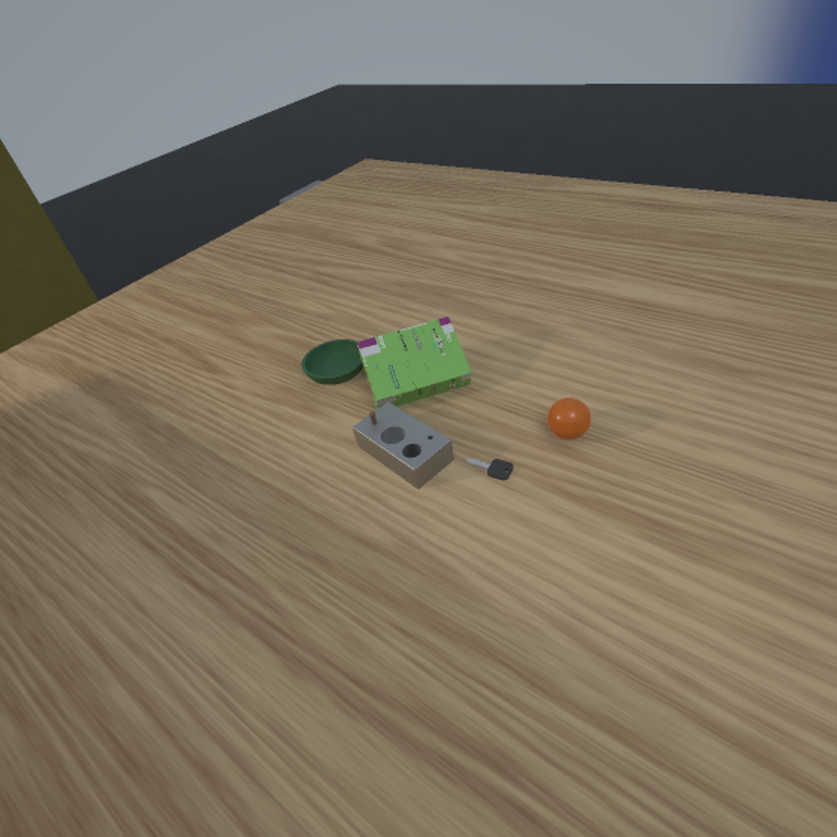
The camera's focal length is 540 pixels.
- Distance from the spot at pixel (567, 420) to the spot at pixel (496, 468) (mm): 77
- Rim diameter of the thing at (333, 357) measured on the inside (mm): 70
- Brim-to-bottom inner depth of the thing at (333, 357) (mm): 11
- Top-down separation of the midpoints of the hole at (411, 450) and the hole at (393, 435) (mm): 29
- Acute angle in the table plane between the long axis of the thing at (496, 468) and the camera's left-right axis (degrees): 28
